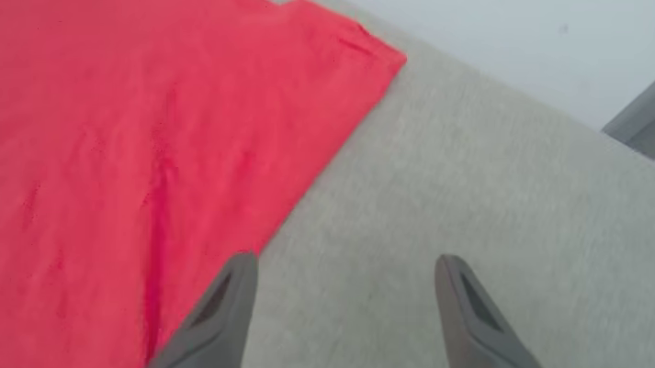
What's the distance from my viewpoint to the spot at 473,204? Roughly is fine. Seen from the camera, the spot at 473,204 lies at a depth of 28 centimetres.
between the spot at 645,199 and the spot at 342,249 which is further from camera Between the spot at 645,199 and the spot at 342,249, the greater distance from the camera belongs to the spot at 645,199.
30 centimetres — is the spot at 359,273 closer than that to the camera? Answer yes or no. Yes
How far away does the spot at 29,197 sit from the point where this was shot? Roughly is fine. The estimated depth of the spot at 29,197 from the camera is 25 centimetres.
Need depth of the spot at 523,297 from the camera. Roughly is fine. Measured from the camera, the spot at 523,297 is 26 centimetres away.
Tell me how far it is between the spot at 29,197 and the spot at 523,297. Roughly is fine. Between the spot at 29,197 and the spot at 523,297, the distance is 28 centimetres.
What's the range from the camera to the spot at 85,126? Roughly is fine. The z-distance from the camera to the spot at 85,126 is 27 centimetres.
